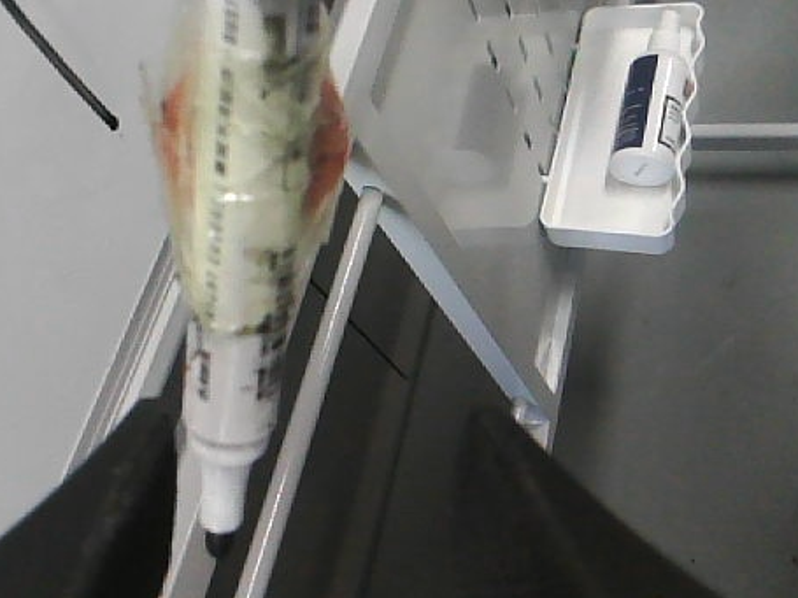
What's the small bottle at (656, 92)'s width? In inches, please. Format: JSON
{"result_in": 1.5}
Please report the distance between the lens and the small bottle at (656, 92). In inches, please. Format: JSON
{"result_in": 22.9}
